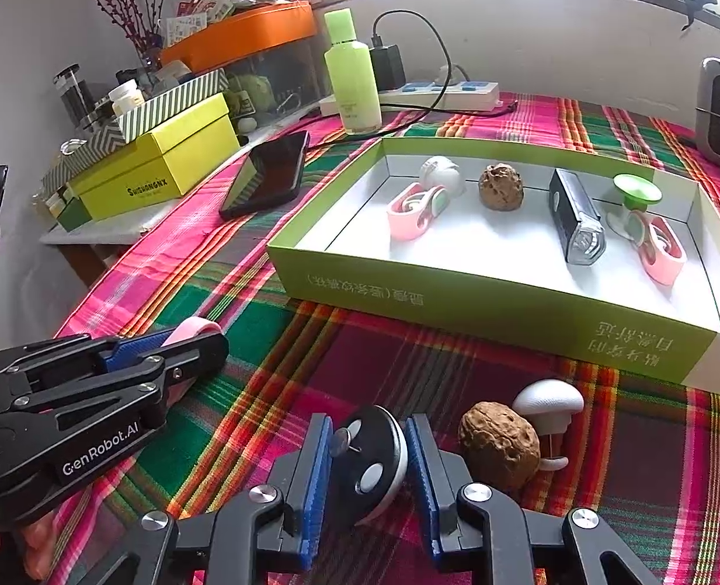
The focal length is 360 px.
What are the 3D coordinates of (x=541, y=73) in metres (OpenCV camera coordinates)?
(0.296, -0.376, 0.464)

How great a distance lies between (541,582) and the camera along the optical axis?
0.07 meters

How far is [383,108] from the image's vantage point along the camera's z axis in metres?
0.45

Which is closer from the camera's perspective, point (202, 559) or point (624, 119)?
point (202, 559)

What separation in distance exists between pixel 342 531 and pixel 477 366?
0.276ft

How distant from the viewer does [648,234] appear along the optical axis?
0.15 metres

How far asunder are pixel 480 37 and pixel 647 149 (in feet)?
1.18

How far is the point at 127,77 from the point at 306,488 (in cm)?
115.7

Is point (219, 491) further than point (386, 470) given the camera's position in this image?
Yes

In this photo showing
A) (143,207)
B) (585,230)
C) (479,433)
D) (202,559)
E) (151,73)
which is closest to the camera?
(202,559)

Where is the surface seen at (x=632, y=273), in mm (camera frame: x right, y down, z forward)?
(147, -15, 155)

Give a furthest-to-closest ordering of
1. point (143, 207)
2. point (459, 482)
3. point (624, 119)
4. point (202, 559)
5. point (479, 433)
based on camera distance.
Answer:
point (143, 207) → point (624, 119) → point (479, 433) → point (459, 482) → point (202, 559)

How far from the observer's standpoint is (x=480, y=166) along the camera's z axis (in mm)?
237

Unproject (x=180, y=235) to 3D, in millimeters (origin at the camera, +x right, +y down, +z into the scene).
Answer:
(-170, -58, 312)

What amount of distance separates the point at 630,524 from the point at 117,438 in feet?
0.58

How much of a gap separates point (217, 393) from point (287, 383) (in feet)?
0.13

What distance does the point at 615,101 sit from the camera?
423mm

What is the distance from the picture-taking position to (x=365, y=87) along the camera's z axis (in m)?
0.36

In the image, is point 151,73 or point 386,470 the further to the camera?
point 151,73

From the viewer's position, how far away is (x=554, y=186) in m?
0.19

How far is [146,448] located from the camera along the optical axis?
0.15 metres

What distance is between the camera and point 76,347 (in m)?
0.14

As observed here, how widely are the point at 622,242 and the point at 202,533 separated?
0.784 ft
